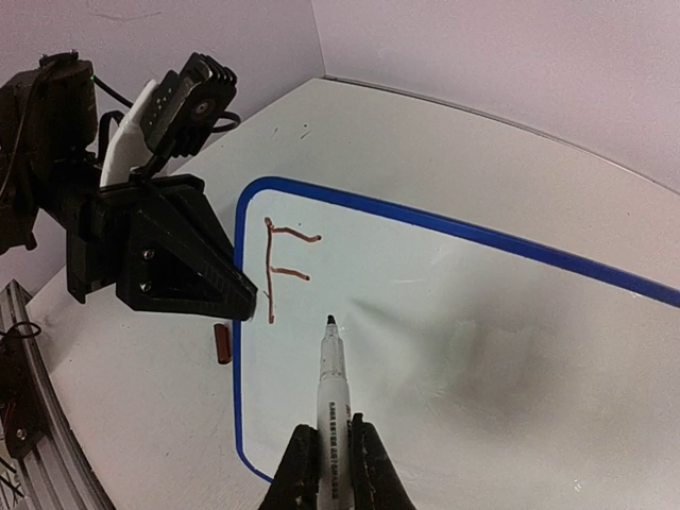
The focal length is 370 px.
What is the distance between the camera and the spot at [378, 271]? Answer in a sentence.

The spot at [378, 271] sits about 0.148 m away.

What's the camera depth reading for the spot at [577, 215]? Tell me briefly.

Approximately 0.366 m.

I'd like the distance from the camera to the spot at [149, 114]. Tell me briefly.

Approximately 0.165 m.

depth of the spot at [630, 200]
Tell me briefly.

0.363 m or so.

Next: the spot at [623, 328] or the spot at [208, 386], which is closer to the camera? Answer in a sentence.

Pretty sure it's the spot at [623, 328].

